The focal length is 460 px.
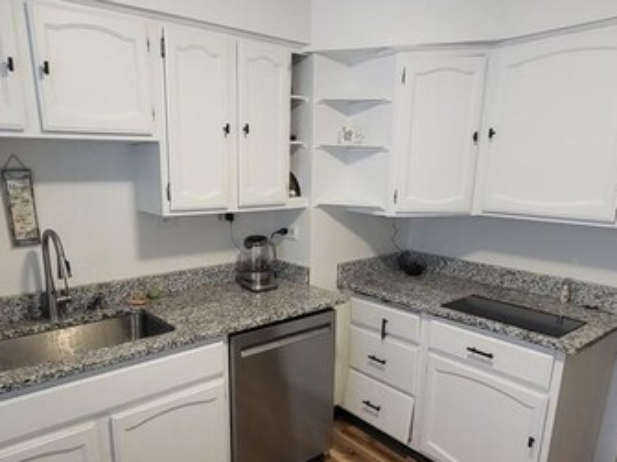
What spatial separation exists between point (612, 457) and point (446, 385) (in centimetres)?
87

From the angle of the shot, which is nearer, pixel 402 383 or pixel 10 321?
pixel 10 321

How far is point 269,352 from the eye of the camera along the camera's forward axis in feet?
6.37

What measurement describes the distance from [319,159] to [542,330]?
52.3 inches

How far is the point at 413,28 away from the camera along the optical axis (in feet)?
7.44

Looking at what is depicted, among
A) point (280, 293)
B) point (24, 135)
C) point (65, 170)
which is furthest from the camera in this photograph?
point (280, 293)

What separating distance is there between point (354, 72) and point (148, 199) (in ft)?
3.98

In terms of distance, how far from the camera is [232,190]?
2150 millimetres

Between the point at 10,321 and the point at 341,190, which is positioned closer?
the point at 10,321

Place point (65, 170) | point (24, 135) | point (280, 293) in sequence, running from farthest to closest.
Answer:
1. point (280, 293)
2. point (65, 170)
3. point (24, 135)

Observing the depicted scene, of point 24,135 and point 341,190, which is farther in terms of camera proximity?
point 341,190

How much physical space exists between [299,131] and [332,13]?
21.9 inches

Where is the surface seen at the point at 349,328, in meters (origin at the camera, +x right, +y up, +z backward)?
(0.22, -0.56, -2.55)

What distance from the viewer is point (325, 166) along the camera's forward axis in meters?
2.52

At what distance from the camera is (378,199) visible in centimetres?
244

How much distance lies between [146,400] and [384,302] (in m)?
1.29

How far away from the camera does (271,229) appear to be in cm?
265

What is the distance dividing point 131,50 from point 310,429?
5.98 ft

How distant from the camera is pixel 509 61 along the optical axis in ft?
7.29

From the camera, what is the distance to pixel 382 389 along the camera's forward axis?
243 cm

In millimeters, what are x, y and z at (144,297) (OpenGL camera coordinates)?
(-791, -329, -2153)

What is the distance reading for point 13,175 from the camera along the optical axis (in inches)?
71.0

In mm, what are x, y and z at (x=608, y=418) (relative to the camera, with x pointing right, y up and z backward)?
(1402, -899, -2197)
